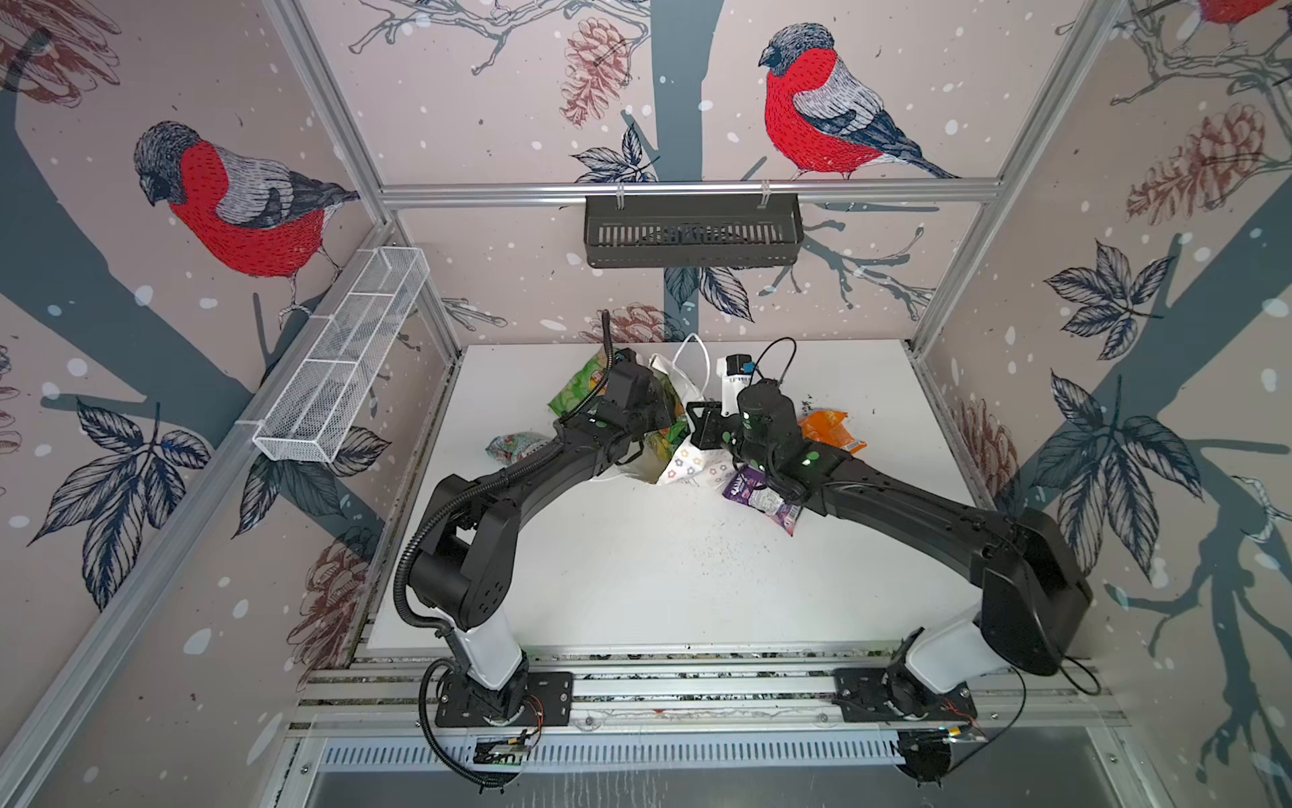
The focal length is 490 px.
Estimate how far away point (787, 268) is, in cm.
111.5
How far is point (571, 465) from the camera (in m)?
0.588
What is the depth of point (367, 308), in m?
0.868
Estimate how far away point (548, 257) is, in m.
1.080
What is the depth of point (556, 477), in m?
0.564
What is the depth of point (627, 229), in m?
0.949
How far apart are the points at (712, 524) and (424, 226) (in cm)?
83.6
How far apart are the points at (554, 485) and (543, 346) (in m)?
0.599
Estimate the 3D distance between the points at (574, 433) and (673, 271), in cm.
58.1
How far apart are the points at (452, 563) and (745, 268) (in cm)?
87.4
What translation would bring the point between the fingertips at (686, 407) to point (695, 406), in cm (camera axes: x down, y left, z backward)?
-0.2, -1.3, 2.7
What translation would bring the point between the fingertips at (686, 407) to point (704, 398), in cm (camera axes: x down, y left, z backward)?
-1.4, -2.7, 2.3
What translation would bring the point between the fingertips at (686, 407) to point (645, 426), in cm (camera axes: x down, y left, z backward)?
3.0, 6.7, 3.1
